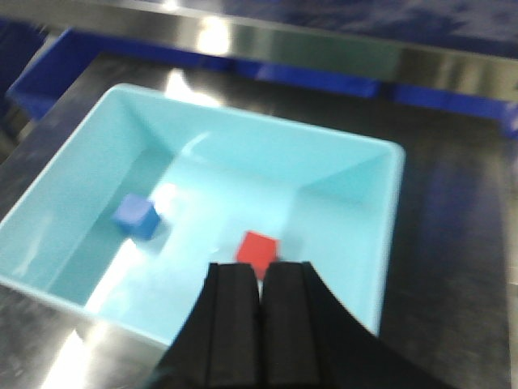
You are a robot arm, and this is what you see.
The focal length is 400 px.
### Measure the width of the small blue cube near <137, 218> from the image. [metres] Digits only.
0.047

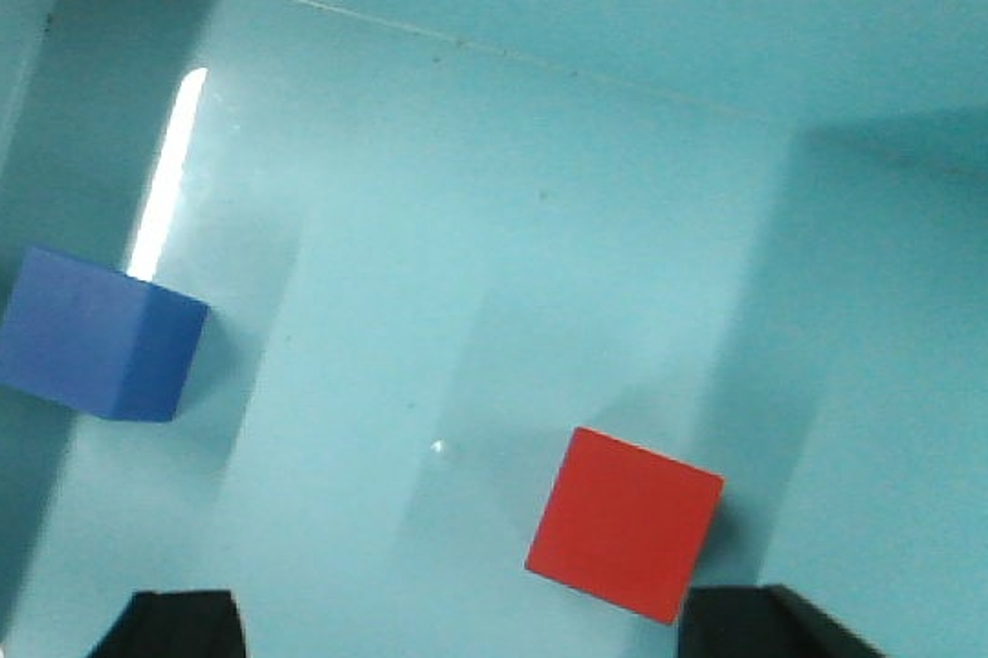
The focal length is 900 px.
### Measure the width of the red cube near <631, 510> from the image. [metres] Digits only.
0.036

